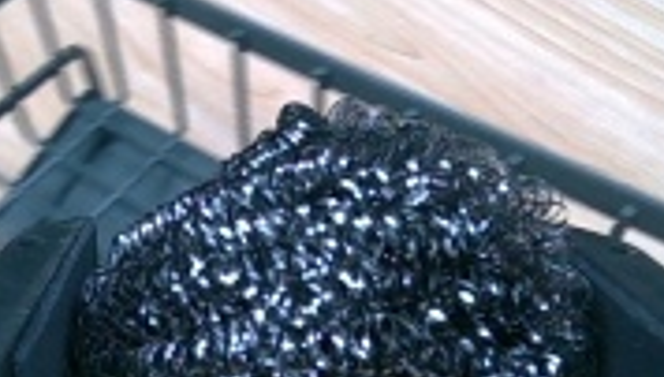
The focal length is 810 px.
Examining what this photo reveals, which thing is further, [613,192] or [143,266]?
[613,192]

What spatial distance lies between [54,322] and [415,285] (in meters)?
0.04

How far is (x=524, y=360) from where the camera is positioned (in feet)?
0.27

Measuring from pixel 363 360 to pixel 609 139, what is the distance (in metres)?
0.28

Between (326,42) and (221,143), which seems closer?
(221,143)

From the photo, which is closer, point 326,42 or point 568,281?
point 568,281

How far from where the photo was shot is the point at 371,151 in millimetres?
90

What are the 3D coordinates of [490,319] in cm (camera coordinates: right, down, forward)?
(1.6, 1.3, 8.3)

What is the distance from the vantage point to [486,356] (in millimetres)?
82

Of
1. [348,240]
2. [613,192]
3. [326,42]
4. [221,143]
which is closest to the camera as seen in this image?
[348,240]

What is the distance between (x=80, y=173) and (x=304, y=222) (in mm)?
203

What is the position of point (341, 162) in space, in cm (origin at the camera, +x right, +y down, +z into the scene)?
(0.1, -0.3, 8.9)

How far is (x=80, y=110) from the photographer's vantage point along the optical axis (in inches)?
11.06

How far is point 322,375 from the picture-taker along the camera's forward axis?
0.252 ft

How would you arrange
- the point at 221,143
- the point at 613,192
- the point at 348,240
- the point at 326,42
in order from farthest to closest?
the point at 326,42
the point at 221,143
the point at 613,192
the point at 348,240

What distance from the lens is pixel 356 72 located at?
20.8cm

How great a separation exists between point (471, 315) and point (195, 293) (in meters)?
0.03

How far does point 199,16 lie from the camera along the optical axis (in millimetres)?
225

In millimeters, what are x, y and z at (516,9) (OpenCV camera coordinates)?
(82, -80, 382)

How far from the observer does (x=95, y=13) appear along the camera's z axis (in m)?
0.38

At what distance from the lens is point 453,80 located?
352mm
